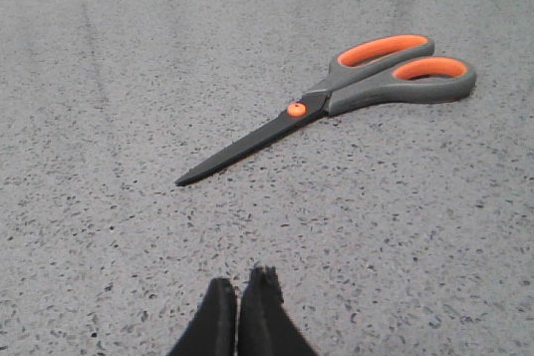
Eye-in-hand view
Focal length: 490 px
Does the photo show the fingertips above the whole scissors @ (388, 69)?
no
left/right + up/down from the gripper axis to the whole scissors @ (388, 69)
3.6 inches right and 1.1 inches up
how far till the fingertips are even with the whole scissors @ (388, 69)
7.6 inches
